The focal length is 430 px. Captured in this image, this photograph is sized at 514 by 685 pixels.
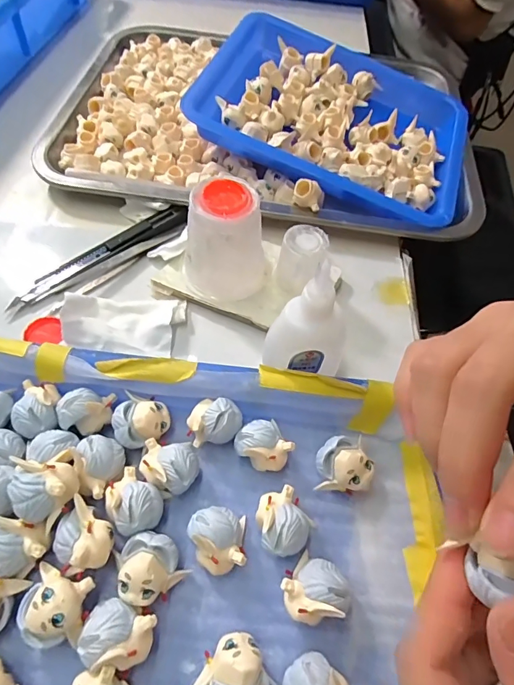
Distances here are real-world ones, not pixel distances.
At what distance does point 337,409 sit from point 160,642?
5.27 inches

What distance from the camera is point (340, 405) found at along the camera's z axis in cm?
22.7

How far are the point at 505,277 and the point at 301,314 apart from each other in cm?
39.8

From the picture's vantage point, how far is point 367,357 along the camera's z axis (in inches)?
10.67

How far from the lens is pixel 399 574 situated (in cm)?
19.2

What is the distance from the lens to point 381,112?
40.6 cm

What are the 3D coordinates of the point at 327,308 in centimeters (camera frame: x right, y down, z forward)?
(3.3, -1.6, 19.7)

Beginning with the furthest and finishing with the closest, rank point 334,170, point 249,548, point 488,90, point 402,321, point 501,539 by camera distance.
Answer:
point 488,90, point 334,170, point 402,321, point 249,548, point 501,539

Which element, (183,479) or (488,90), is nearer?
(183,479)

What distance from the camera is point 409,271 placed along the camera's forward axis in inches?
12.32

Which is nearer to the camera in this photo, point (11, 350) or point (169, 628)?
point (169, 628)

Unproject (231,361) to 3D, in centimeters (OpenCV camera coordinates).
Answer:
(-1.6, 1.2, 26.3)

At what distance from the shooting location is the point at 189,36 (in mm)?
447

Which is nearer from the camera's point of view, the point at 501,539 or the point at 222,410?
the point at 501,539

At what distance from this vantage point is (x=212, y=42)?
1.439 feet

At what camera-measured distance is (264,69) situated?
34.9 cm

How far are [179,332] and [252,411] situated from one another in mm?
75

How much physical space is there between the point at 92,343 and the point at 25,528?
10.5 cm

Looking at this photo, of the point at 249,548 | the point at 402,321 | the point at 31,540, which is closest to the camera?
the point at 31,540

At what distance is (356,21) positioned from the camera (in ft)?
1.79

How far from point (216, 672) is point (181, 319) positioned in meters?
0.18

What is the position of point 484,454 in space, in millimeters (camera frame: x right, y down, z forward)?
(66, 33, 124)

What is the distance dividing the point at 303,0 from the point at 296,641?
677 mm
